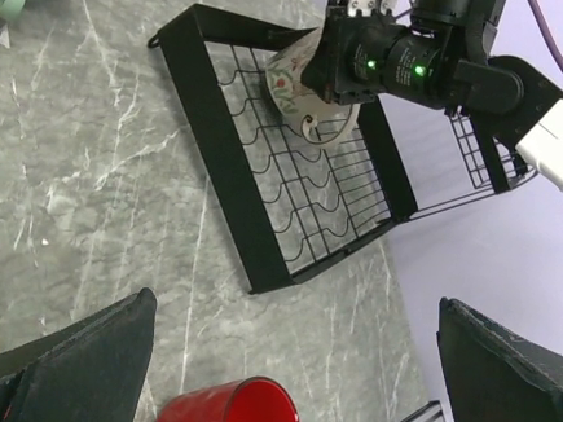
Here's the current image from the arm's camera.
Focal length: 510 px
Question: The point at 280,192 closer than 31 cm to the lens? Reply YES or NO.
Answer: NO.

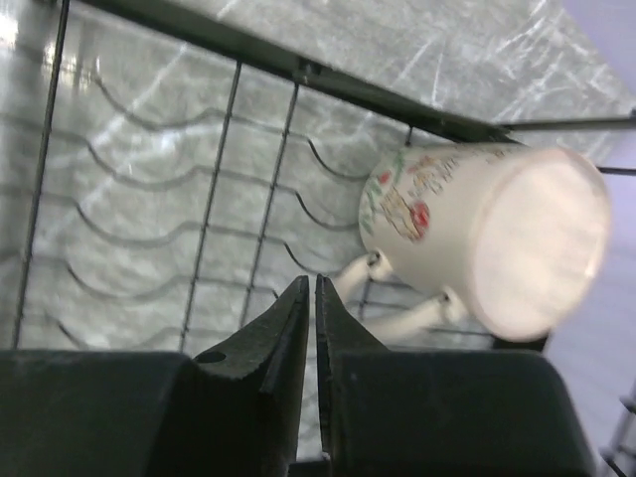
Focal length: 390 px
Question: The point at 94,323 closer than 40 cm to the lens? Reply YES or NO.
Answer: YES.

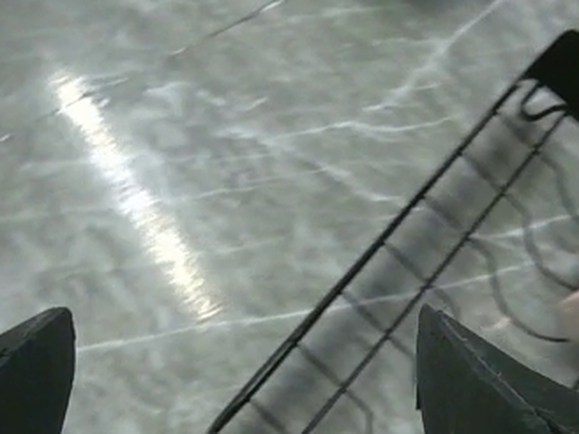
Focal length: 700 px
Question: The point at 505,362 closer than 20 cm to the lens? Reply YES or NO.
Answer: YES.

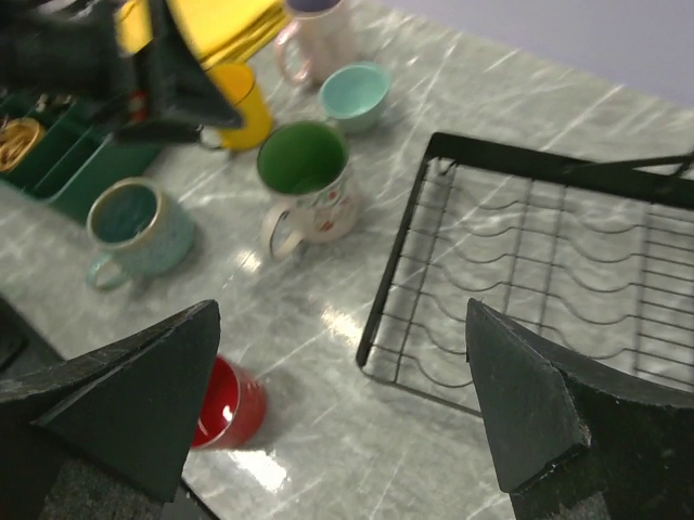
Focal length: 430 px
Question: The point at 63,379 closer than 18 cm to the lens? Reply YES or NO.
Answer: YES.

